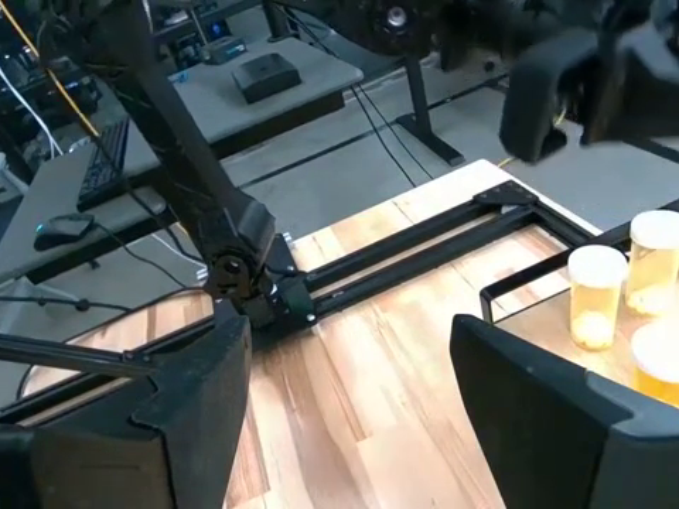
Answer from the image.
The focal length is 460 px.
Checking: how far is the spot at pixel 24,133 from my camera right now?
285.6 centimetres

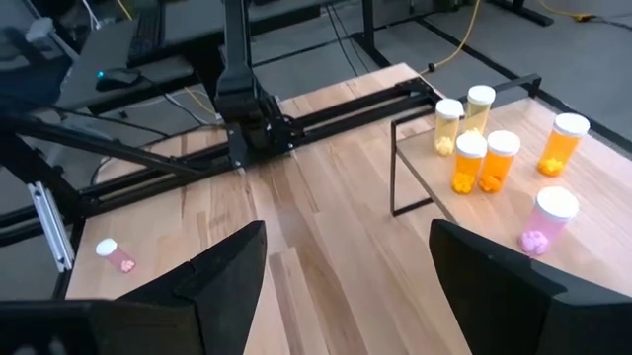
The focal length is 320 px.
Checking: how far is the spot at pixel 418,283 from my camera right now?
42.1 centimetres

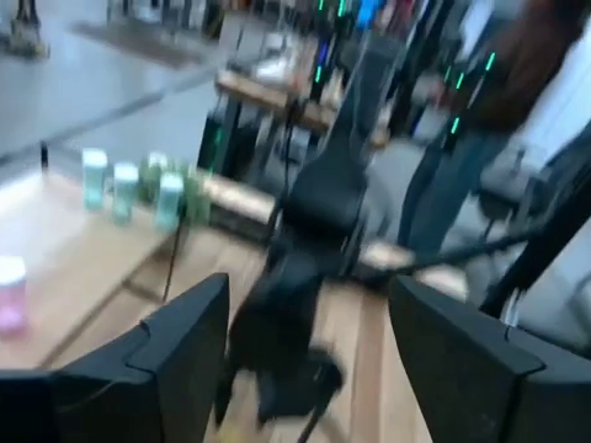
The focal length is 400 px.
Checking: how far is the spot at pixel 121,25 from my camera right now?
496.7 centimetres

